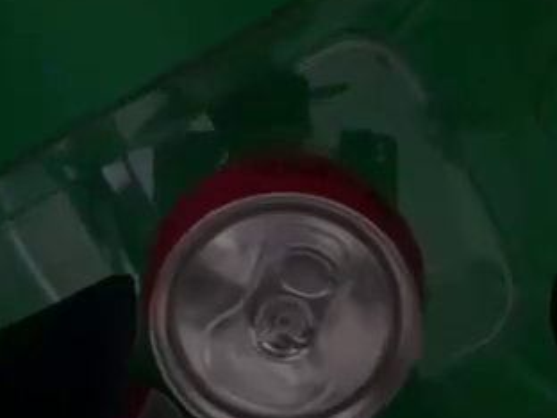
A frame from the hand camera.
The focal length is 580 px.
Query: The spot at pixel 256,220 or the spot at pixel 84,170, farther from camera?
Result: spot at pixel 84,170
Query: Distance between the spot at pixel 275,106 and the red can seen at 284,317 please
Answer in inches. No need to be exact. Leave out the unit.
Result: 5
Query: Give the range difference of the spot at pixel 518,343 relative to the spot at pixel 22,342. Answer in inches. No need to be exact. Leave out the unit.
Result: 7
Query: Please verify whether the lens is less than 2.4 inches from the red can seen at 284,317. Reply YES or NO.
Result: NO.
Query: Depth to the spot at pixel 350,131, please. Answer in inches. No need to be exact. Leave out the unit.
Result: 9
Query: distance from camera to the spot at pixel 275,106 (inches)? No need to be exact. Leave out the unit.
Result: 9
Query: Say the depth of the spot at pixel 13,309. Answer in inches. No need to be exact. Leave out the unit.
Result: 10
